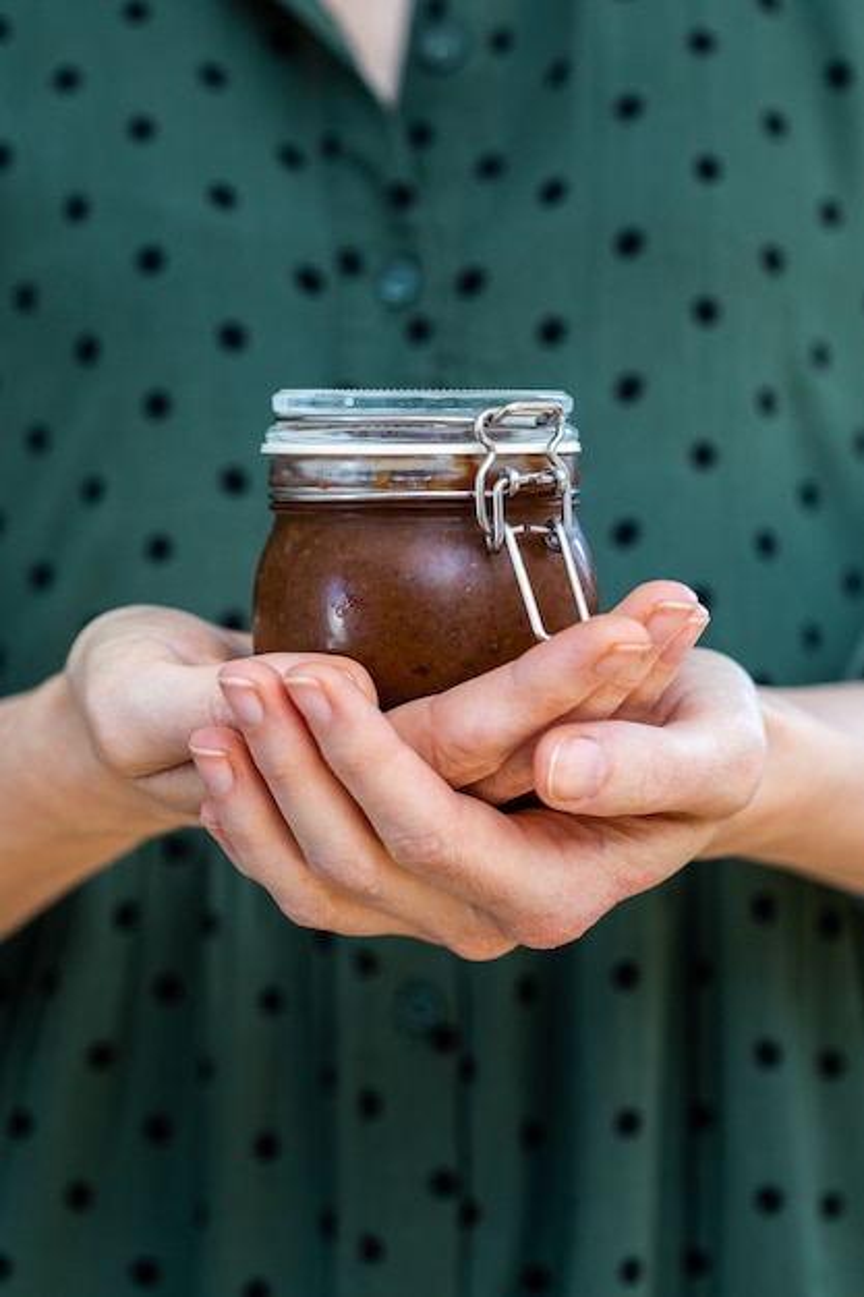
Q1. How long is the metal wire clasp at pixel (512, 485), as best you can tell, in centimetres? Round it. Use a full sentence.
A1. The estimate for the length of the metal wire clasp at pixel (512, 485) is 6 cm.

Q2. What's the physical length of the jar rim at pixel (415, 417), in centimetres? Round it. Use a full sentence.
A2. Measured along its longest side, the jar rim at pixel (415, 417) is about 8 cm.

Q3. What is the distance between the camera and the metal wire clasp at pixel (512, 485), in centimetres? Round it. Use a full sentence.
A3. The distance between the lens and the metal wire clasp at pixel (512, 485) is 60 cm.

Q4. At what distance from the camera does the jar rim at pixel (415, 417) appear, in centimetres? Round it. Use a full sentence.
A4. The picture puts the jar rim at pixel (415, 417) at a depth of 61 cm.

